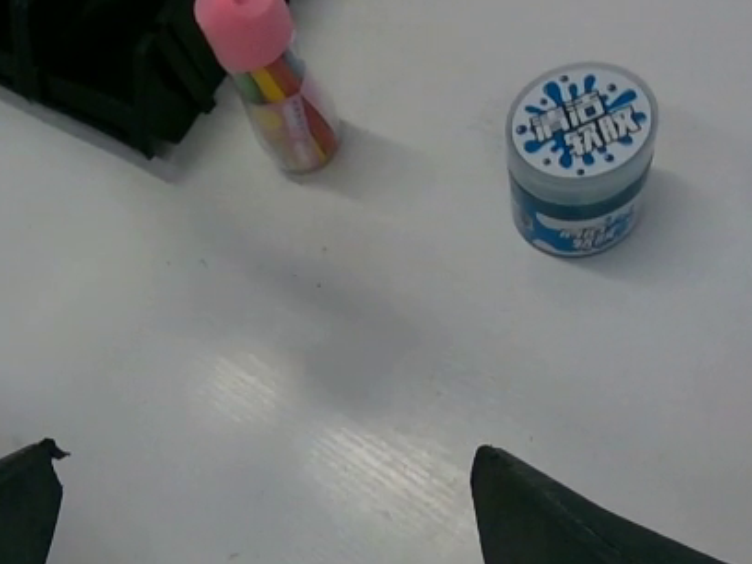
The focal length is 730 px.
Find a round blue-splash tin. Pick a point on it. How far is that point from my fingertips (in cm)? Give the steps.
Where the fingertips would meet: at (262, 463), depth ~ 14.9 cm
Round blue-splash tin: at (583, 126), depth ~ 31.6 cm
Ahead = object depth - fingertip depth = 31.6 - 14.9 = 16.7 cm
Right of the fingertips ~ 13.4 cm
Down from the fingertips ~ -12.7 cm
Total distance = sqrt(ahead**2 + right**2 + down**2) = sqrt(16.7**2 + 13.4**2 + (-12.7)**2) = 24.9 cm
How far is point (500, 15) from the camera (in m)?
0.432
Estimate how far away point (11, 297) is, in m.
0.486
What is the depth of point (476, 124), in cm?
41.3
